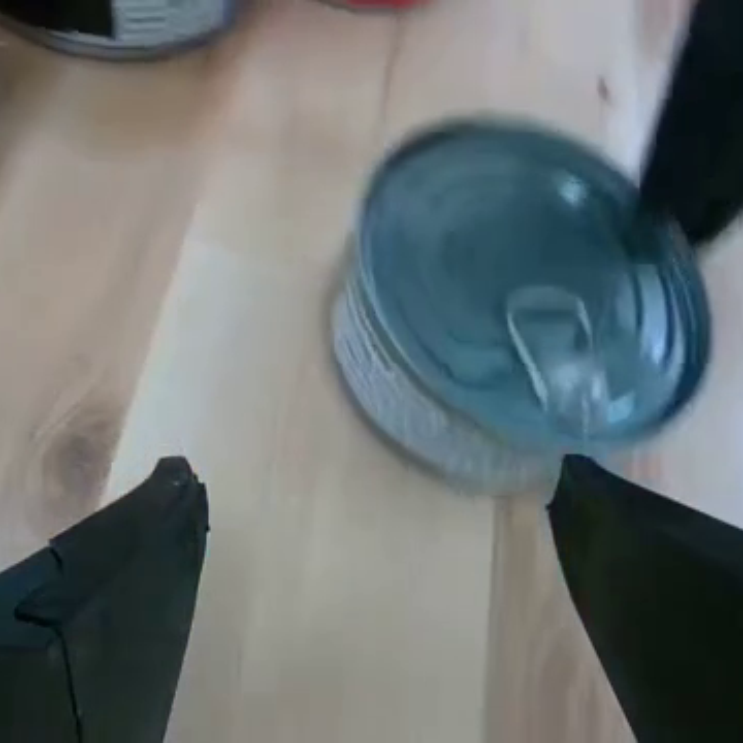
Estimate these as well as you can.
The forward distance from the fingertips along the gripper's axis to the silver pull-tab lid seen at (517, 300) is 4 cm.
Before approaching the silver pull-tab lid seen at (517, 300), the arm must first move 3 cm right and 2 cm up.
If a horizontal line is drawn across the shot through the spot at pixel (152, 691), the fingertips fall above it.
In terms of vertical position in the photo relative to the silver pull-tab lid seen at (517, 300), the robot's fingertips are further down.
